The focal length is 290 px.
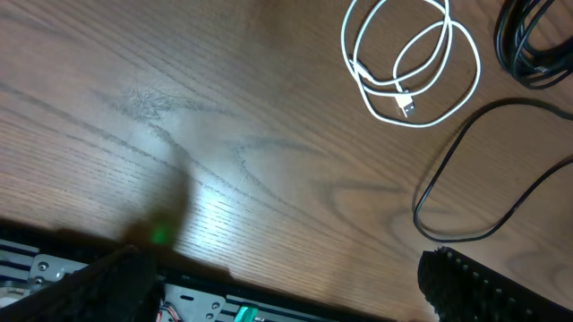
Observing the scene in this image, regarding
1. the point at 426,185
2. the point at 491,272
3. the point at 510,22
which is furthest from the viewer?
the point at 426,185

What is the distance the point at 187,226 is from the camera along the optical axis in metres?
0.33

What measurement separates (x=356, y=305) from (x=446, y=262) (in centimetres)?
38.8

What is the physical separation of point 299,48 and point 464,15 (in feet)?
0.53

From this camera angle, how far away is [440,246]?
0.40 m

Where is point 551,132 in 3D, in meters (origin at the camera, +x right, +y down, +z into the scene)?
(0.317, -0.035, 0.348)

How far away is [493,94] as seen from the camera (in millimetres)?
314

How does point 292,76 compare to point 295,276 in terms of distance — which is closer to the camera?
point 292,76

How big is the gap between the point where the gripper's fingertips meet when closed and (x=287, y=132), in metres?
0.21

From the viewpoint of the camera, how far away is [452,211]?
0.38m

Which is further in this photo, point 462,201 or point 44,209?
point 462,201

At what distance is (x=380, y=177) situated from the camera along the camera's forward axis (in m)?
0.34

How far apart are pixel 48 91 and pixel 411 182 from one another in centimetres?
37.7

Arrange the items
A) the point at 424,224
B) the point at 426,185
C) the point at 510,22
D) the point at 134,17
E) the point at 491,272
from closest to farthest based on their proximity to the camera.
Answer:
the point at 491,272
the point at 134,17
the point at 510,22
the point at 426,185
the point at 424,224

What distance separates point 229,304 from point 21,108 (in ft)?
0.96

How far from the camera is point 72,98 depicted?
0.25 metres

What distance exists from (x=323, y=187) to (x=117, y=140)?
0.21 m

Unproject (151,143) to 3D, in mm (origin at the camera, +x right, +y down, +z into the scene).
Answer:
(-132, -17, 280)

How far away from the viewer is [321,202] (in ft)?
1.11

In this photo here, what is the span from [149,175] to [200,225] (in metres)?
0.08

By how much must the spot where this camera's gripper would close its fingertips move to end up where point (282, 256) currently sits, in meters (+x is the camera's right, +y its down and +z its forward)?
(-0.007, 0.085, 0.269)

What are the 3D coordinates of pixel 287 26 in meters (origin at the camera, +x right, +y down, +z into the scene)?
(-0.001, -0.119, 0.255)

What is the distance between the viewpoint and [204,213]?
0.32 metres

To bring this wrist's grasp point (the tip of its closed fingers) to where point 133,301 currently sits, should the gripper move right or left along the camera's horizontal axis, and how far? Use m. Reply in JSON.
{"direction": "left", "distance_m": 0.047}

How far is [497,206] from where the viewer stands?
38.5 cm

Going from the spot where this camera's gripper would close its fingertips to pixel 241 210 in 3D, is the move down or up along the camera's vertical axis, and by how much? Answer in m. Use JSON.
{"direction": "down", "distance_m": 0.022}

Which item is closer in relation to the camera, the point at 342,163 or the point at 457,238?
the point at 342,163
